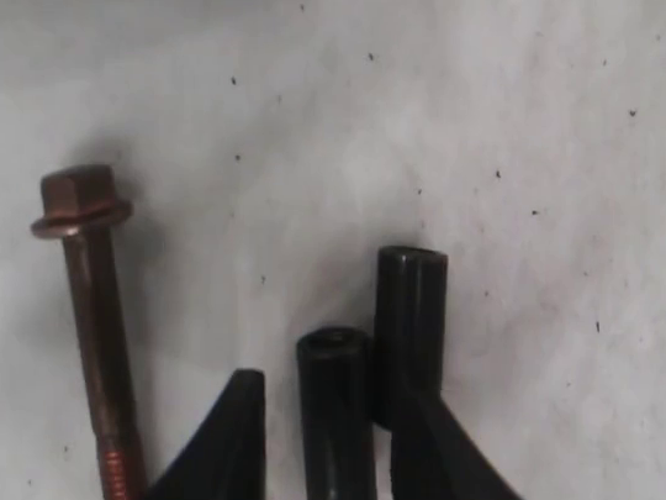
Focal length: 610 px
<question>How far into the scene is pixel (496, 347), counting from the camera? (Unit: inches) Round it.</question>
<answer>approx. 6 inches</answer>
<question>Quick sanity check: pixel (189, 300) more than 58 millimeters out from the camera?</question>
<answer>yes</answer>
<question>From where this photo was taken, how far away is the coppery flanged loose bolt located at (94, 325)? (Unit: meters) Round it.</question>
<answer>approx. 0.12 meters</answer>
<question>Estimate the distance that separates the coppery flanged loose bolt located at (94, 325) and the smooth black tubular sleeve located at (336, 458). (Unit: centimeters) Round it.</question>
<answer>approx. 6 centimeters</answer>
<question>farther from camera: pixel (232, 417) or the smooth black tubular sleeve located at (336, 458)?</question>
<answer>the smooth black tubular sleeve located at (336, 458)</answer>
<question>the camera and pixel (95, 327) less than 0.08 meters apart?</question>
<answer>no</answer>
